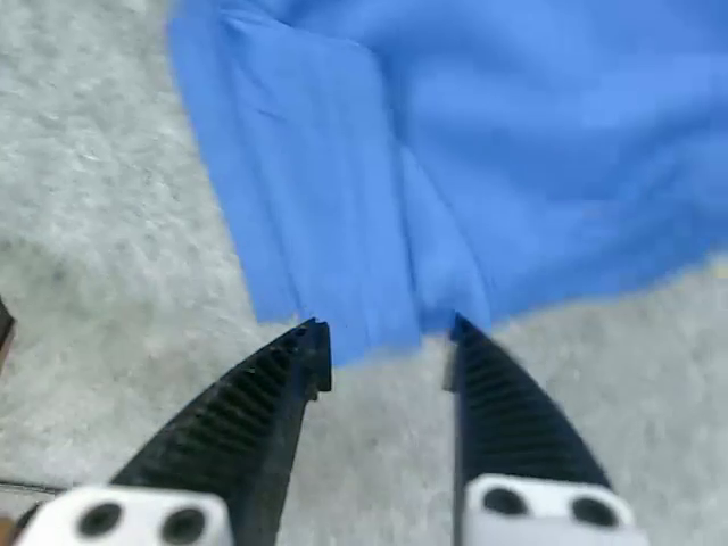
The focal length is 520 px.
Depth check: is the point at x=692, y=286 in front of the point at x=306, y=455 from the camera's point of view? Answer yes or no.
yes
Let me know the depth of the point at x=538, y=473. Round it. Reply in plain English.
The range from the camera to the point at x=538, y=473 is 8 centimetres.
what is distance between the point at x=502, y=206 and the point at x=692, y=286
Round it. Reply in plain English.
distance from the point at x=502, y=206 to the point at x=692, y=286 is roughly 8 centimetres
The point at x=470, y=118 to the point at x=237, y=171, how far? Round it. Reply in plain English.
Measured point to point, the point at x=470, y=118 and the point at x=237, y=171 are 8 centimetres apart.
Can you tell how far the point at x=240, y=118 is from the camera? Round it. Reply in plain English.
The z-distance from the camera to the point at x=240, y=118 is 16 centimetres.
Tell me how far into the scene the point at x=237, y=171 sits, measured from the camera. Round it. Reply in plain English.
In this image, the depth of the point at x=237, y=171 is roughly 17 centimetres.
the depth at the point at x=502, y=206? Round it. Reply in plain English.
The distance between the lens and the point at x=502, y=206 is 17 centimetres.
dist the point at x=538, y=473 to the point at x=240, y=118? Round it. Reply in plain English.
The actual distance between the point at x=538, y=473 and the point at x=240, y=118 is close to 13 centimetres.
